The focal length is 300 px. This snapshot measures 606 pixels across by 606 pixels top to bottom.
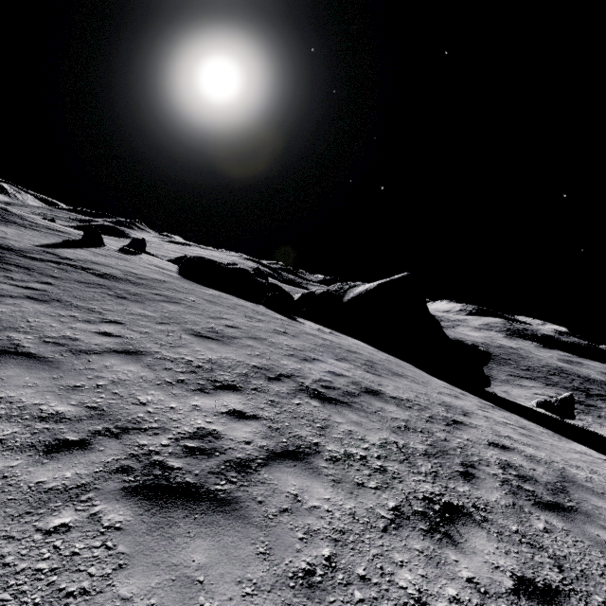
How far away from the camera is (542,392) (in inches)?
1670

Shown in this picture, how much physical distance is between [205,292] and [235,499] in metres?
14.2

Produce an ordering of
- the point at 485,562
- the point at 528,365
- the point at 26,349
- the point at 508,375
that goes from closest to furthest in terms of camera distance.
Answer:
the point at 485,562
the point at 26,349
the point at 508,375
the point at 528,365

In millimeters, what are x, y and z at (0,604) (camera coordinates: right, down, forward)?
(-1962, 1956, 1965)

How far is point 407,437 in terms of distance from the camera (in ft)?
19.5

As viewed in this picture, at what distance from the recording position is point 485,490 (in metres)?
4.82

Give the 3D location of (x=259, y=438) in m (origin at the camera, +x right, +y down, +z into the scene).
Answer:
(-0.65, 2.04, 4.54)

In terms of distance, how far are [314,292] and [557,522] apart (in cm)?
2318

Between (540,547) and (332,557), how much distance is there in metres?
2.94

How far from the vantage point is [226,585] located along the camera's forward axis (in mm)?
2418

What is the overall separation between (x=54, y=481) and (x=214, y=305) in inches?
430

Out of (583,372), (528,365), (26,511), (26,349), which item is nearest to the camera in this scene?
(26,511)

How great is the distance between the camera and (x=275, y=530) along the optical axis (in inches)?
119

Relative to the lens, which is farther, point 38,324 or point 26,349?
point 38,324

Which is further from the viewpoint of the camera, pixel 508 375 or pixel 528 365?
pixel 528 365

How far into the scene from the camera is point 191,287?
16.7 m

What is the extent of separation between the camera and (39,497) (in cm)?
274

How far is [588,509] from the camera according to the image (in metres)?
5.07

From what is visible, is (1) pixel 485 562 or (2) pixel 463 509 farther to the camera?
(2) pixel 463 509

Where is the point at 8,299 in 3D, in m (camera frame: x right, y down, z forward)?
(-7.34, -0.08, 7.54)

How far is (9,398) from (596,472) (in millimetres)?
11363

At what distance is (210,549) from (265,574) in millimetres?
522

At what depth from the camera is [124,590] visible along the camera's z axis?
221 cm
